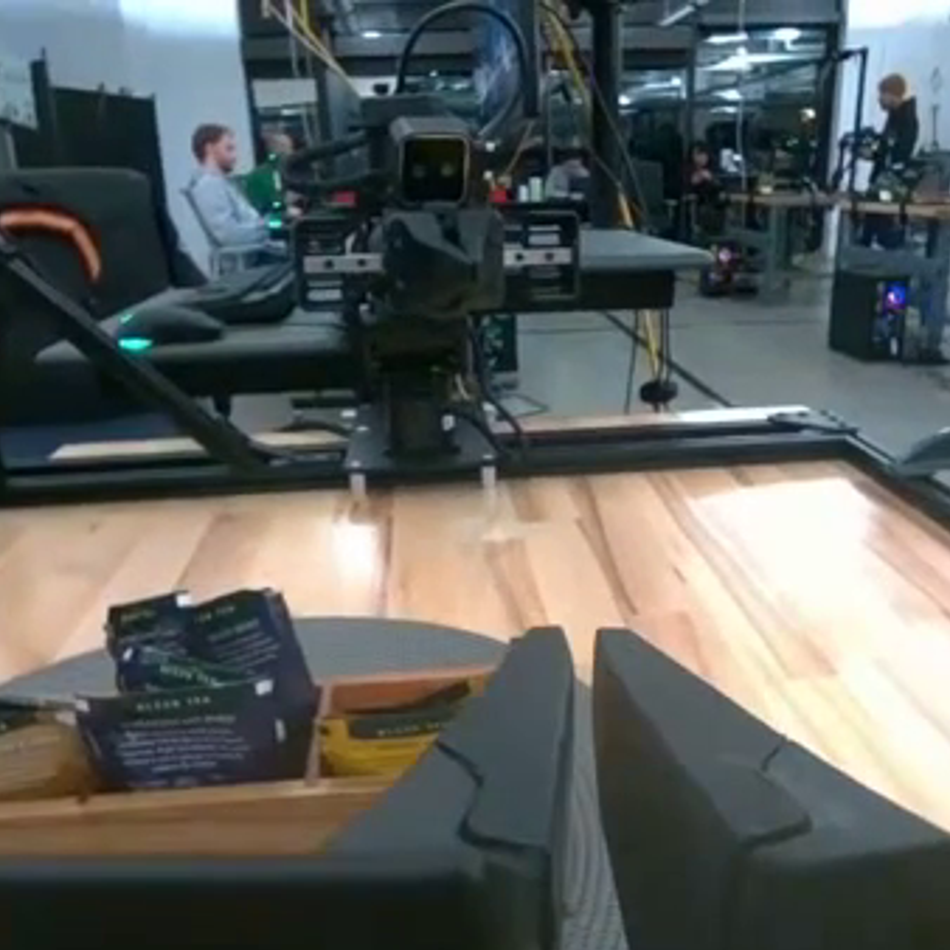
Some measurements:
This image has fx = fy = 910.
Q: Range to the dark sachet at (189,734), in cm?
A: 31.4
